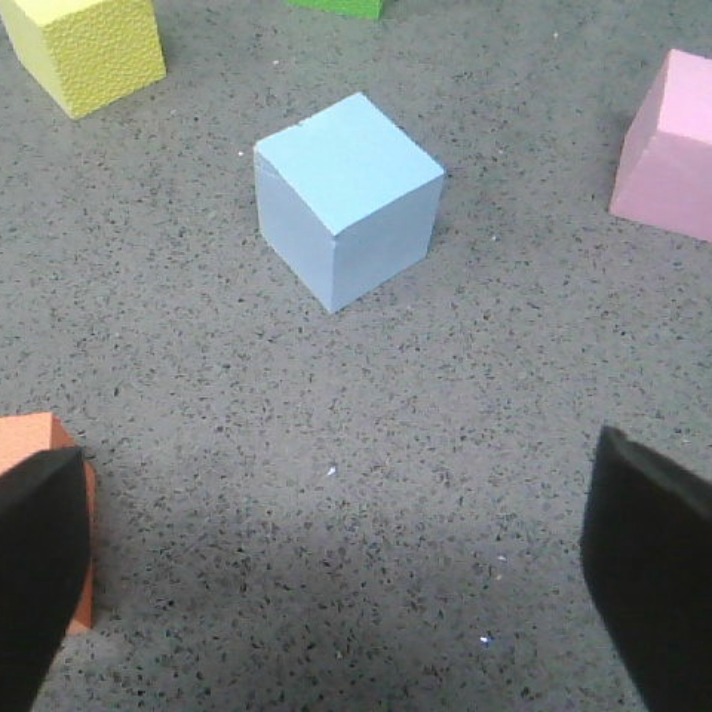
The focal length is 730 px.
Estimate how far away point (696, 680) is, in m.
0.078
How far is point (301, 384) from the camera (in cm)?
31.9
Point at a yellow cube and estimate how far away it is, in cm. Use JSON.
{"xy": [92, 52], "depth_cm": 37.6}
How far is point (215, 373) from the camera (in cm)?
32.1
